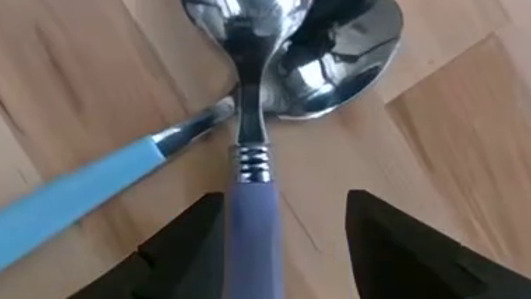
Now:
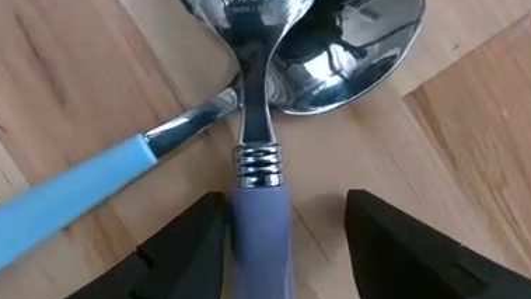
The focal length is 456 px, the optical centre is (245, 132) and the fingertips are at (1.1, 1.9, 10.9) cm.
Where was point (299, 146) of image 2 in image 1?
[292, 149]
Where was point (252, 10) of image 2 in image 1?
[249, 24]
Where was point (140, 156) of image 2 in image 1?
[150, 155]
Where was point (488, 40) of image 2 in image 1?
[458, 55]
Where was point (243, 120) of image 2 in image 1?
[239, 122]
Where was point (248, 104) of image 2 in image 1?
[244, 108]
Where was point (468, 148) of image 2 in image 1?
[442, 152]
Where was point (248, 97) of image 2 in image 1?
[244, 101]
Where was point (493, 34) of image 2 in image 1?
[463, 51]
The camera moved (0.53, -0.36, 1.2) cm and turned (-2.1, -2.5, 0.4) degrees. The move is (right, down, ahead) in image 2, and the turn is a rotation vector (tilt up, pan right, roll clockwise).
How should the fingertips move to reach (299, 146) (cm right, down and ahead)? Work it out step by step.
Same point in image 1: (292, 149)
Lens distortion: small
With the camera's turn undone = (292, 149) rotated by (2.1, 2.5, -0.4) degrees = (312, 132)
Shift in y = 132 - 146 = -14 px
Pixels from centre = 132 - 132 = 0 px
Depth = (focal length × move down - pixels from centre × move ahead) / shift = (456 × (-0.36) - 0 × 1.2) / (-14) = (-164.16 - 0) / (-14) = -164.16 / (-14) = 11.7 cm
Right of the camera = (x - centre x) × depth / focal length = (299 - 245) × 11.7 / 456 = 1.4 cm
Down from the camera = (y - centre y) × depth / focal length = (146 - 132) × 11.7 / 456 = 0.4 cm
Offset = (right, down, depth) - fingertips = (1.4, 0.4, 11.7) - (1.1, 1.9, 10.9) = (0.3, -1.5, 0.8) cm
Between the fingers? maybe
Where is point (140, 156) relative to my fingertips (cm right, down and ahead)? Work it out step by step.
Same point in image 1: (150, 155)
Lens distortion: small
With the camera's turn undone = (150, 155) rotated by (2.1, 2.5, -0.4) degrees = (171, 139)
Shift in x = 171 - 140 = 31 px
Pixels from centre = 171 - 245 = -74 px
Depth = (focal length × move right - pixels from centre × move ahead) / shift = (456 × 0.53 - (-74) × 1.2) / 31 = (241.68 - (-88.8)) / 31 = 330.48 / 31 = 10.7 cm
Right of the camera = (x - centre x) × depth / focal length = (140 - 245) × 10.7 / 456 = -2.5 cm
Down from the camera = (y - centre y) × depth / focal length = (156 - 132) × 10.7 / 456 = 0.6 cm
Offset = (right, down, depth) - fingertips = (-2.5, 0.6, 10.7) - (1.1, 1.9, 10.9) = (-3.6, -1.3, -0.2) cm
Between the fingers? maybe
